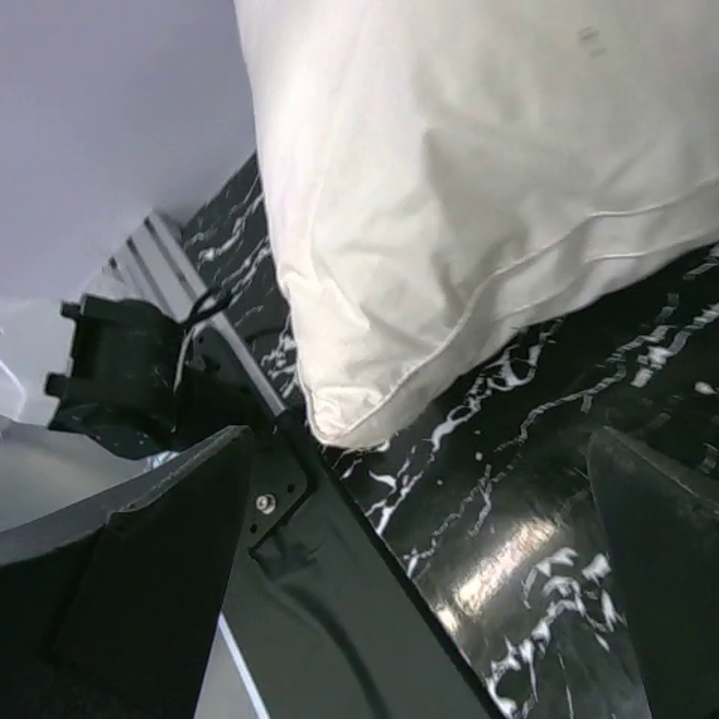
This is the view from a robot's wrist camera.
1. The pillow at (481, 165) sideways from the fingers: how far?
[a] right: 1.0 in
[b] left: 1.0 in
a
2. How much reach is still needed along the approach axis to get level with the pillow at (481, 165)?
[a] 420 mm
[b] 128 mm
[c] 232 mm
b
